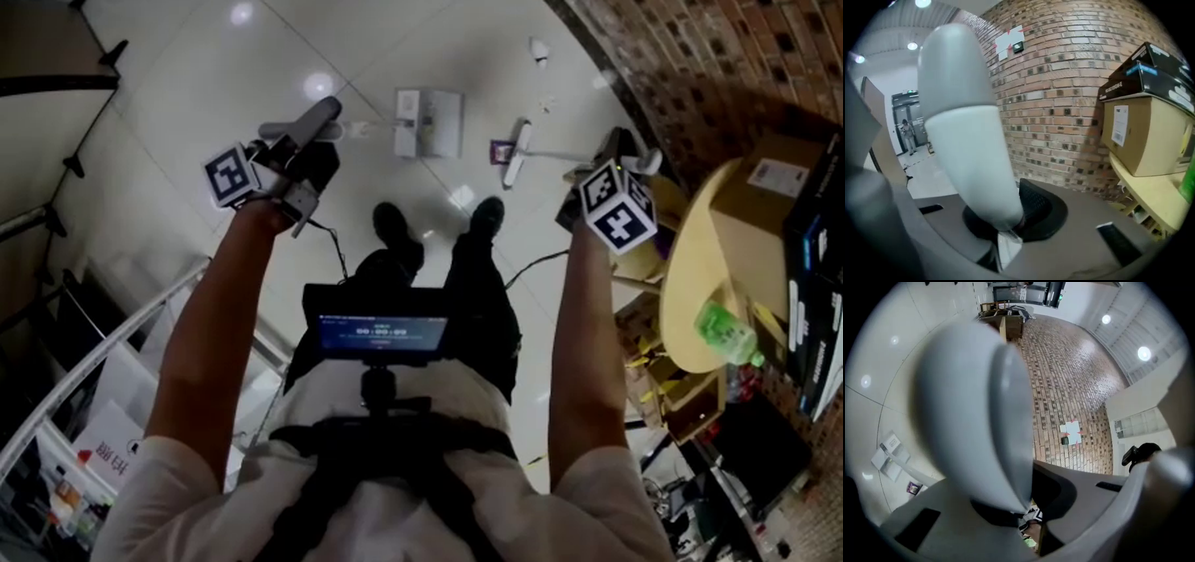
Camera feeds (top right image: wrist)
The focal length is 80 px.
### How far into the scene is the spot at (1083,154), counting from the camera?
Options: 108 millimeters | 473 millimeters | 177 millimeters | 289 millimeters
473 millimeters

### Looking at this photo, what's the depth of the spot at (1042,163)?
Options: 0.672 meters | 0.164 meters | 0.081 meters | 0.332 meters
0.672 meters

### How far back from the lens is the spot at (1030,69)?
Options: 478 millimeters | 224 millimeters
478 millimeters

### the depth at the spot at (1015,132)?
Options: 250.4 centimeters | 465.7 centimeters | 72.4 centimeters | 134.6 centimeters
72.4 centimeters

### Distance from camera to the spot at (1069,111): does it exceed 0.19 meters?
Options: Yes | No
Yes

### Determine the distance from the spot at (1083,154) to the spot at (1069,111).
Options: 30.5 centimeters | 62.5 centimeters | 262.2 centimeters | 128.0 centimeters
30.5 centimeters

